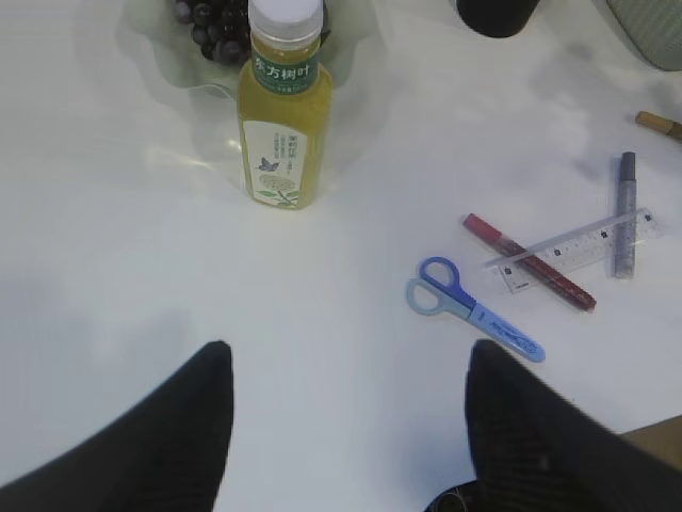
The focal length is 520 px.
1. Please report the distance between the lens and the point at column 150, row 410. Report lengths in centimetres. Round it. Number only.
9
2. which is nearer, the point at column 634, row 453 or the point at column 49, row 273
point at column 634, row 453
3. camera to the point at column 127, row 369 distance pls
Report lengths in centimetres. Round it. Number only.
39
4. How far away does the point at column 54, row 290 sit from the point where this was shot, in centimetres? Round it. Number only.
41
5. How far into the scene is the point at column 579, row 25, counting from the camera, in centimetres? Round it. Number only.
58
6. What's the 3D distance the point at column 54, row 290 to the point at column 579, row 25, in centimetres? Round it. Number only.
58
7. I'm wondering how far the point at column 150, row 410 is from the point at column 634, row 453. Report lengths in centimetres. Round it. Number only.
7
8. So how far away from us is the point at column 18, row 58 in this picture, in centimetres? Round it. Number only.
48
